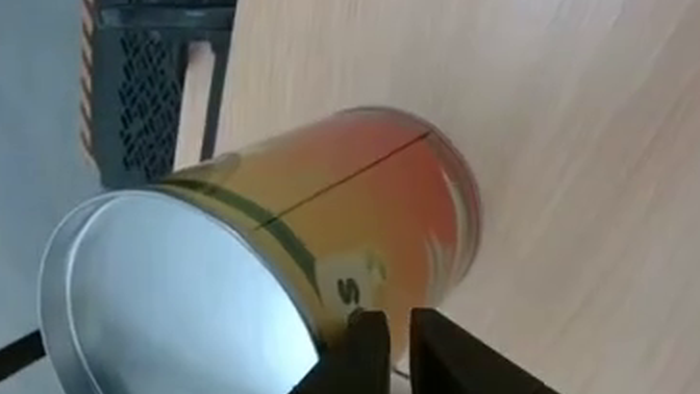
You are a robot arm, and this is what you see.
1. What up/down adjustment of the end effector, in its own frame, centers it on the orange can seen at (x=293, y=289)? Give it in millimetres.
up by 11 millimetres
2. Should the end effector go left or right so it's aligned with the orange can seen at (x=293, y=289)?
left
